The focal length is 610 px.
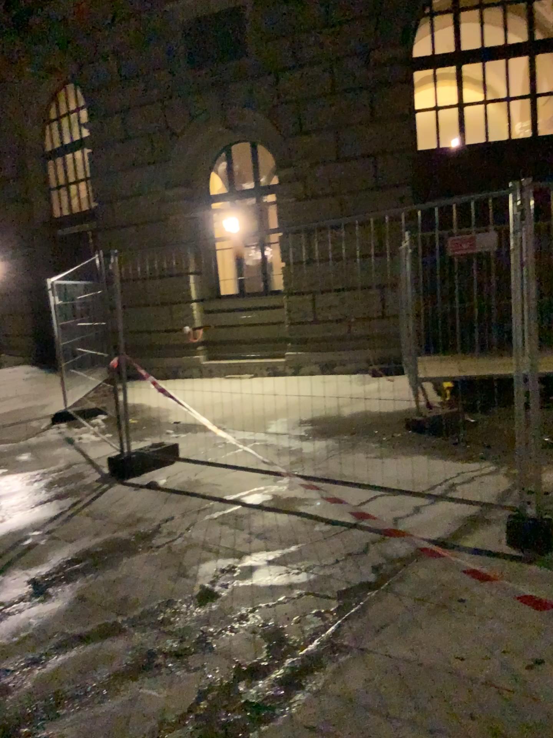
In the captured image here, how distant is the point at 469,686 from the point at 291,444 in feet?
7.69

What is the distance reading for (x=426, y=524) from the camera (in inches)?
143

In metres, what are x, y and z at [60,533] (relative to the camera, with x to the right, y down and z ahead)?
(-1.41, 1.13, 4.03)

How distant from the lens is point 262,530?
383 cm

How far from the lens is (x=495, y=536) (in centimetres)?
327

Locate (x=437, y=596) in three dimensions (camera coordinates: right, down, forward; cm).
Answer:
(75, 109, 284)

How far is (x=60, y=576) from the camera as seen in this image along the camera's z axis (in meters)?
3.38

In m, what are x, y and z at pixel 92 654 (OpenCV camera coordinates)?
(-0.78, 1.25, 2.61)

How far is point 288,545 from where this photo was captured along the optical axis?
141 inches

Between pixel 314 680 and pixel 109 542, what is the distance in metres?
1.91

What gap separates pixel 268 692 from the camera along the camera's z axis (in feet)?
7.50

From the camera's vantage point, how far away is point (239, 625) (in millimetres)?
2742

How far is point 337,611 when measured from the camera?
9.21ft

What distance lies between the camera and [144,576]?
3314 mm

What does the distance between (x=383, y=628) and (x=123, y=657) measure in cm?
110

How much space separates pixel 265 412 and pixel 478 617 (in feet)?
7.34
